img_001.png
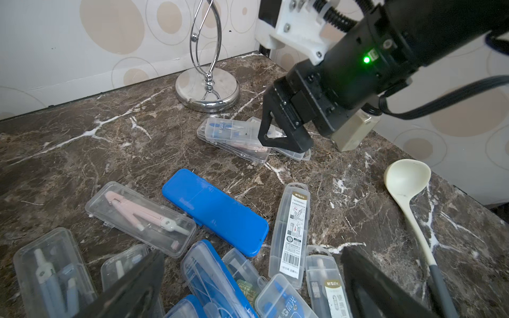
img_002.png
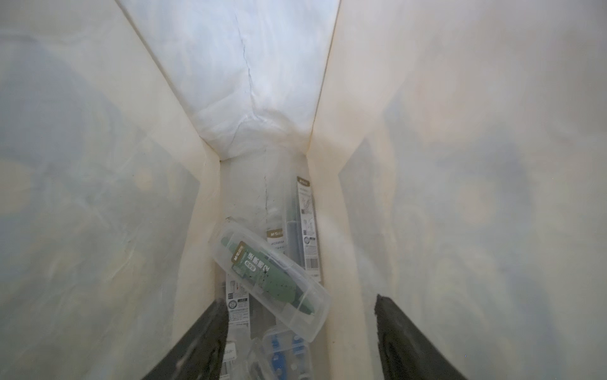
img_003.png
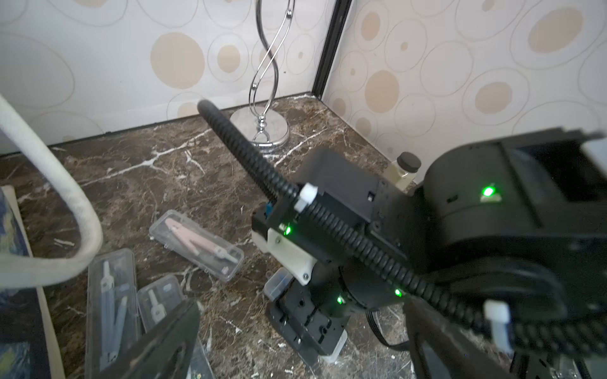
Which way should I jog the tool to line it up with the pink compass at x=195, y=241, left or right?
left
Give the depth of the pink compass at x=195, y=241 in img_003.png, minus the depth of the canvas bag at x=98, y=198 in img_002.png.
211 millimetres
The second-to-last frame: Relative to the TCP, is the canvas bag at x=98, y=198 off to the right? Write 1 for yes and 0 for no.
0
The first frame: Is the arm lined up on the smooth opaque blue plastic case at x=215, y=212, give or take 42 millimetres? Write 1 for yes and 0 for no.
0
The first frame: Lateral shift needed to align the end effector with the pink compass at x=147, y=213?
136 millimetres left
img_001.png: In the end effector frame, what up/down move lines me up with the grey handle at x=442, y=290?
163 millimetres down
